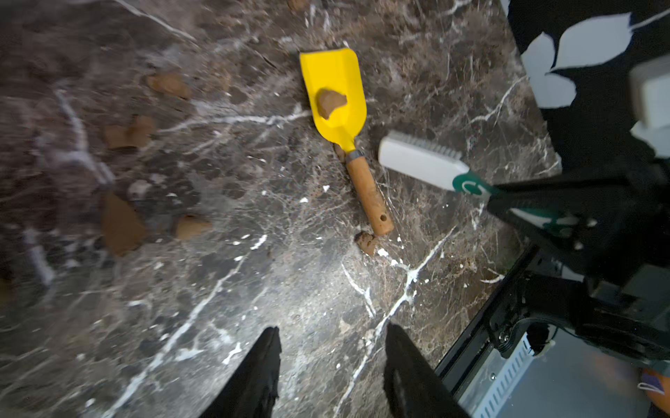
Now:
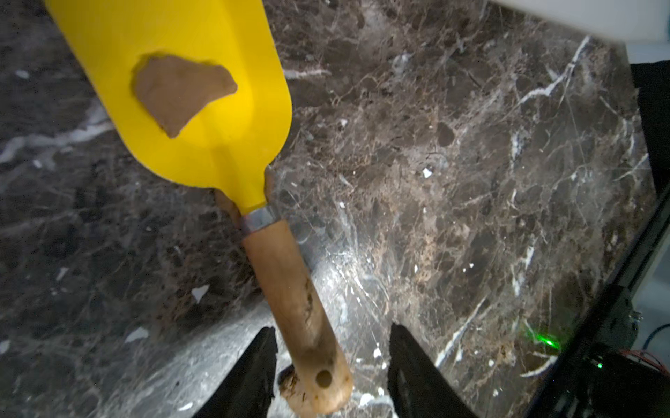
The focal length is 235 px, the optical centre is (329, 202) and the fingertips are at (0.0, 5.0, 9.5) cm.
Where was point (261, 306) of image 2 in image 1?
[348, 200]
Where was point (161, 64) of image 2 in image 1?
[322, 93]
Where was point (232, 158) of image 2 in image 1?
[344, 130]
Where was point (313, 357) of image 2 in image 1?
[378, 208]
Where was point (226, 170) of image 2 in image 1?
[341, 135]
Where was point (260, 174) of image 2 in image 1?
[352, 139]
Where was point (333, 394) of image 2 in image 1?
[387, 224]
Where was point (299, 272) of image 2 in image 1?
[371, 177]
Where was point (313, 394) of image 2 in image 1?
[379, 224]
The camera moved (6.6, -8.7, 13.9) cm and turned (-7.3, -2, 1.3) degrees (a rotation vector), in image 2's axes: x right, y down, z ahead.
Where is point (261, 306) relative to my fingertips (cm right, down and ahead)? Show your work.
Match in image 1: (348, 200)
Lens distortion: small
With the camera's turn undone = (348, 200) rotated by (7.3, 2, -1.3) degrees = (356, 169)
Shift in y = 169 − 306 = -137 px
Pixels from centre = 169 − 202 = -33 px
Depth = (focal length × move down − pixels from centre × move ahead) ÷ shift = (235 × (-8.7) − (-33) × 13.9) ÷ (-137) = (-2044.5 − (-458.7)) ÷ (-137) = -1585.8 ÷ (-137) = 11.6 cm
Right of the camera ≈ -3.3 cm
Down from the camera ≈ 4.8 cm
Offset = (right, down, depth) − fingertips = (-3.3, 4.8, 11.6) − (0.0, 5.0, 9.5) = (-3.3, -0.2, 2.1) cm
Between the fingers? no
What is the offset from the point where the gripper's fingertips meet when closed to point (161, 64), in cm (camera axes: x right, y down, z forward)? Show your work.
Match in image 1: (322, 93)
Lens distortion: small
With the camera's turn undone = (322, 93) rotated by (7.3, 2, -1.3) degrees = (327, 54)
Shift in x = 327 − 161 = 166 px
Pixels from centre = 327 − 329 = -2 px
Depth = (focal length × move right − pixels from centre × move ahead) ÷ shift = (235 × 6.6 − (-2) × 13.9) ÷ 166 = (1551 − (-27.8)) ÷ 166 = 1578.8 ÷ 166 = 9.5 cm
Right of the camera ≈ -6.8 cm
Down from the camera ≈ -5.2 cm
Offset = (right, down, depth) − fingertips = (-6.8, -5.2, 9.5) − (0.0, 5.0, 9.5) = (-6.8, -10.2, 0.0) cm
Between the fingers? no
